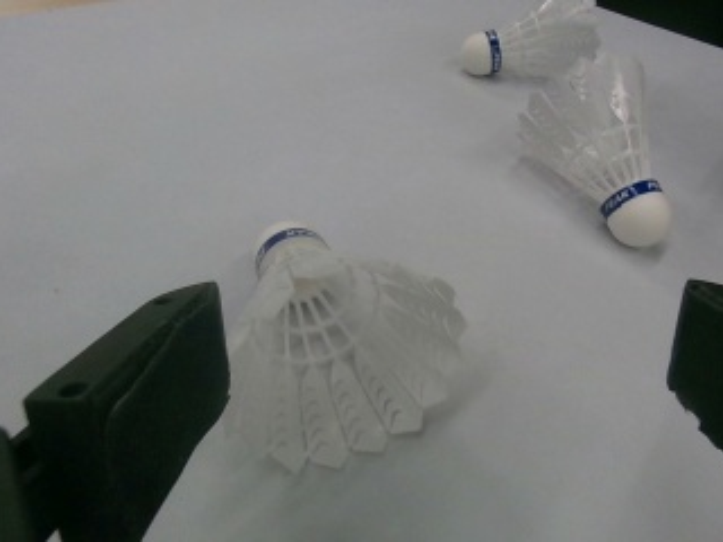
1. When you look at this picture and think about how far things are from the camera, which would you say is nearer, the spot at pixel (620, 317) or the spot at pixel (107, 141)?
The spot at pixel (620, 317)
2. When you look at this picture and think about how far things are from the camera, which would you say is nearer, the spot at pixel (267, 111) or the spot at pixel (389, 369)?
The spot at pixel (389, 369)
3. When you look at this picture and think about how far things are from the camera, which would you say is nearer, the spot at pixel (197, 32) or the spot at pixel (428, 450)?
The spot at pixel (428, 450)
